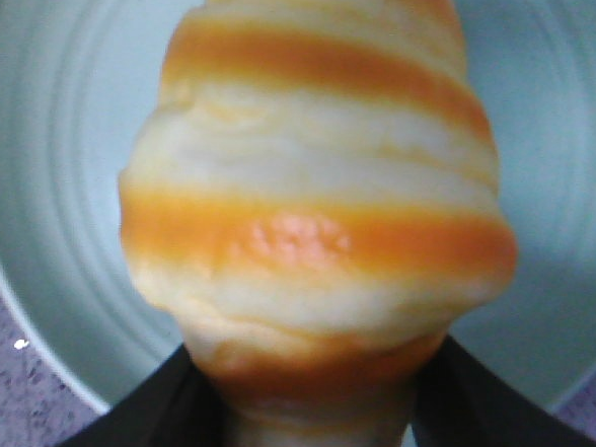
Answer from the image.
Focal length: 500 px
camera-nearest of the bread at (318, 191) and the plate at (45, 191): The bread.
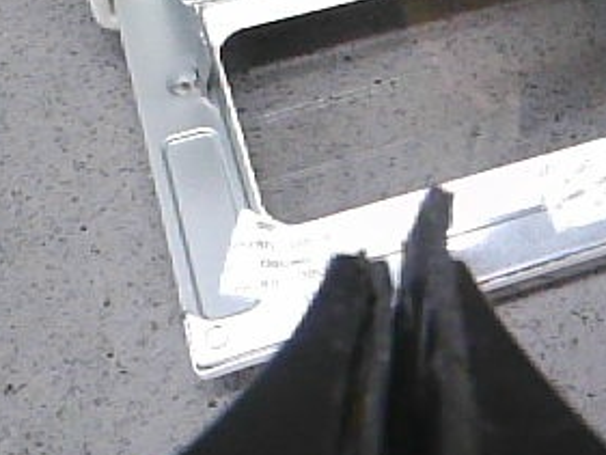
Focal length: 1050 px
camera-nearest of point (42, 197) and the lowered oven door at (581, 197): The lowered oven door at (581, 197).
